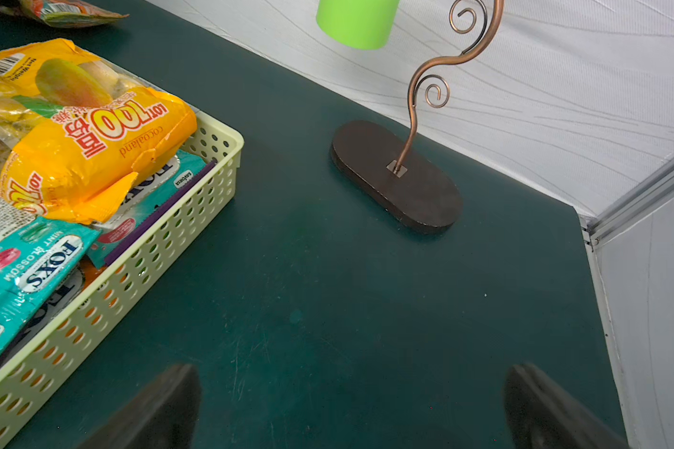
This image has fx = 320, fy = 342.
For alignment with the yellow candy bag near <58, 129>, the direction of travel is left.
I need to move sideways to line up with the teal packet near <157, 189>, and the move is 0.193m left.
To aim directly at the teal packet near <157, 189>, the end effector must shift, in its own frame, down.
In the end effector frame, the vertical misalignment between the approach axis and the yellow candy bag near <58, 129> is 0.024m up.
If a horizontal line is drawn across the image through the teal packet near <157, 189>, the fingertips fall below it.
